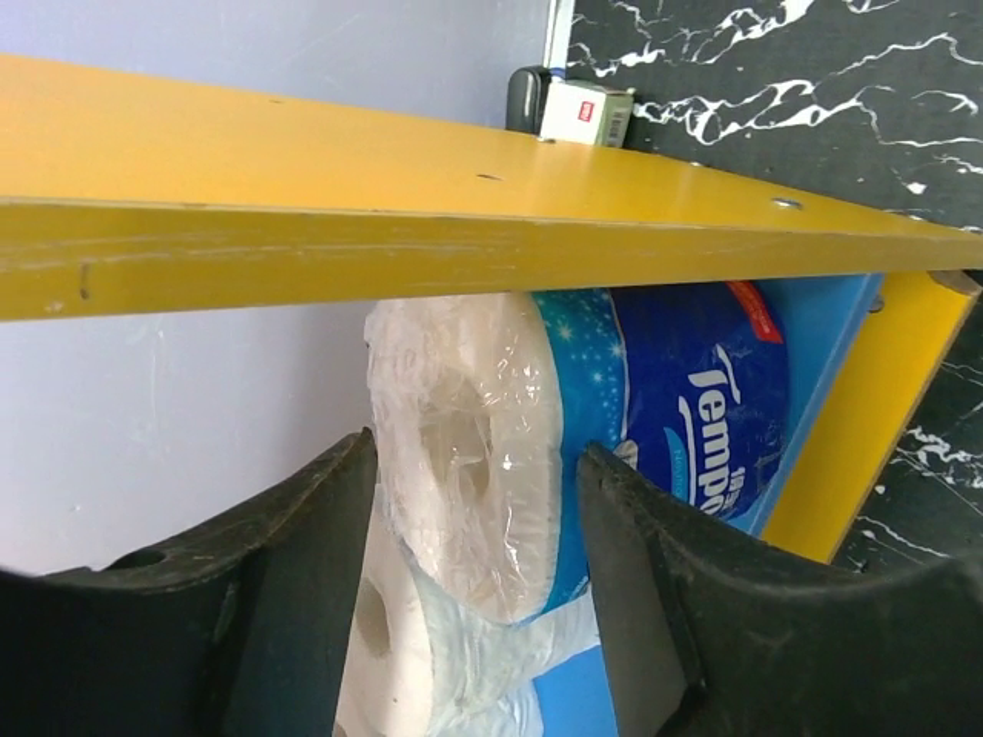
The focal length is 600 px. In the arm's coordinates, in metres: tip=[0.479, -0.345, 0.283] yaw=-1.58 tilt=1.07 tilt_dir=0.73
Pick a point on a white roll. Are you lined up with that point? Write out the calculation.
White roll: pixel (427, 667)
Spot straight below the gripper: (494, 443)
Gap right in the image: about -0.064 m
Gap up in the image: about -0.109 m
Image right, in the arm's axes = (cos(yaw), sin(yaw)) = (cos(-1.58), sin(-1.58)) = (-0.009, -1.000)
Image up, in the arm's axes = (-sin(yaw), cos(yaw)) = (1.000, -0.009)
Move = gap right * image right + gap up * image up = -0.064 * (-0.009, -1.000) + (-0.109) * (1.000, -0.009) = (-0.108, 0.065) m
Goal = tip + move = (0.479, -0.345) + (-0.108, 0.065) = (0.371, -0.280) m
Distance to move = sqrt((-0.108)^2 + 0.065^2) = 0.126 m
Lined up (within 0.02 m)? 0.126 >= 0.02, so no
